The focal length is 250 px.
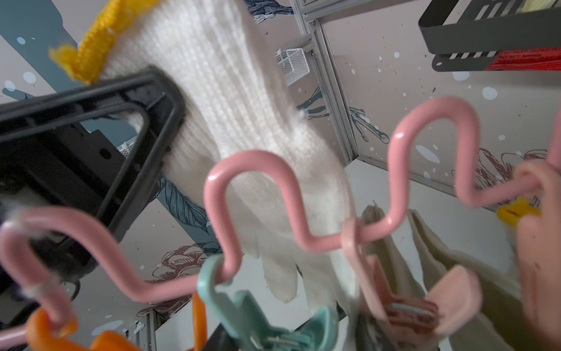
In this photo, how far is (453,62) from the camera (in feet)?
0.963

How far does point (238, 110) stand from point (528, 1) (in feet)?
1.015

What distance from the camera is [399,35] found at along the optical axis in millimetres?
507

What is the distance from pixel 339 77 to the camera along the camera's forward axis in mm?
723

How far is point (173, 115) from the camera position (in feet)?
0.308

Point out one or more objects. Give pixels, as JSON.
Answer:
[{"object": "teal peg", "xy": [276, 339]}]

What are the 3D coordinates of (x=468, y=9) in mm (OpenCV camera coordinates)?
(248, -202, 321)

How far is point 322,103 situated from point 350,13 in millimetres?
246

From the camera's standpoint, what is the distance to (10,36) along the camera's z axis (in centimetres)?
46.0

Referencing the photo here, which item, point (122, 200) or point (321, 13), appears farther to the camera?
point (321, 13)

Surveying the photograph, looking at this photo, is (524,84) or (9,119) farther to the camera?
(524,84)

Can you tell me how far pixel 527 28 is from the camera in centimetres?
20.6

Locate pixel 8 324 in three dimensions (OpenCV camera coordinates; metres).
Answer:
(-0.098, 0.050, 0.097)

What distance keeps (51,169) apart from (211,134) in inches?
2.54

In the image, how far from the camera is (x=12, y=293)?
0.100 m

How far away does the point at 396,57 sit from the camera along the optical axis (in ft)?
1.778

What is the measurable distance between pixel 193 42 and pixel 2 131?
74 millimetres

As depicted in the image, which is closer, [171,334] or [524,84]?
[524,84]
